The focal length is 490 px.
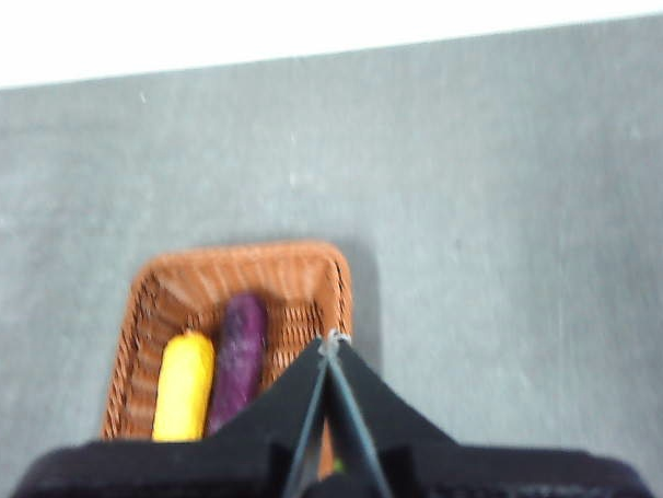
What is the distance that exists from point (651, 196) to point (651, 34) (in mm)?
223

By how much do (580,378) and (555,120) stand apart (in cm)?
27.2

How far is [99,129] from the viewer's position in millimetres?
610

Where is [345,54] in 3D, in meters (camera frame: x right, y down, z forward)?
(0.017, -0.241, 0.613)

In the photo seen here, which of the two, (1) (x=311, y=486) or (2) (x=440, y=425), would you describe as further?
(2) (x=440, y=425)

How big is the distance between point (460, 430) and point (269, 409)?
0.351m

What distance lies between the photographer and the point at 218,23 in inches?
22.90

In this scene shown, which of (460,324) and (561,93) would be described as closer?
(460,324)

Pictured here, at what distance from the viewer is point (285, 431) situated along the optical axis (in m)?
0.082

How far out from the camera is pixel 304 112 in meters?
0.579

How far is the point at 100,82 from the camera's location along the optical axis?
64.9 centimetres

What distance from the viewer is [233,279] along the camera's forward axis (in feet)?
1.451

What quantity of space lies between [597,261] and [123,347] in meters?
0.419

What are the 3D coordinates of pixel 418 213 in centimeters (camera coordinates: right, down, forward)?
(8.8, -3.5, 49.7)

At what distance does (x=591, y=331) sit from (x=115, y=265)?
0.460m

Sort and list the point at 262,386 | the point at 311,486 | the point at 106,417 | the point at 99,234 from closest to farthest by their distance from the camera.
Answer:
the point at 311,486 < the point at 106,417 < the point at 262,386 < the point at 99,234

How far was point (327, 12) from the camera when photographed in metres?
0.563

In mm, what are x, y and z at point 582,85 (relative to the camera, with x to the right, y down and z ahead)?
(274, -178, 542)

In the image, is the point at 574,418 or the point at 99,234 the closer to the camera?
the point at 574,418

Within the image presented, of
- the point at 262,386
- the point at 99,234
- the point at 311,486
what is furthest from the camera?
the point at 99,234

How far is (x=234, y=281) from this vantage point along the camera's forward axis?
44.5cm

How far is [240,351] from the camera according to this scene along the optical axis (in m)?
0.406

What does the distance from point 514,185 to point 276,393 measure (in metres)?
0.455
